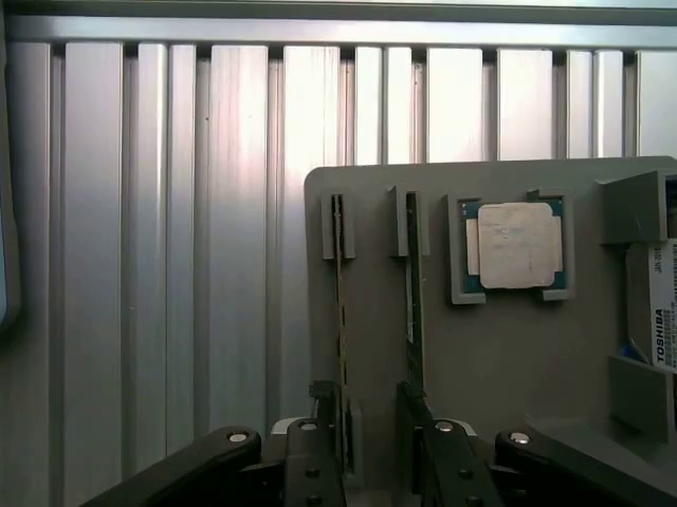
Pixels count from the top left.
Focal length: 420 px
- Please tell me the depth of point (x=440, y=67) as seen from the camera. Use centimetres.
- 23.1 centimetres
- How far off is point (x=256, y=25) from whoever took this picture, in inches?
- 9.0 inches
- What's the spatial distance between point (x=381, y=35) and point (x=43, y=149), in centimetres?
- 19.8 centimetres
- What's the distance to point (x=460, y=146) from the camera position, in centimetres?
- 23.1 centimetres
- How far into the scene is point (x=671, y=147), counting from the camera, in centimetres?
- 23.2 centimetres
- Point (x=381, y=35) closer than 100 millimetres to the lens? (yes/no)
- no
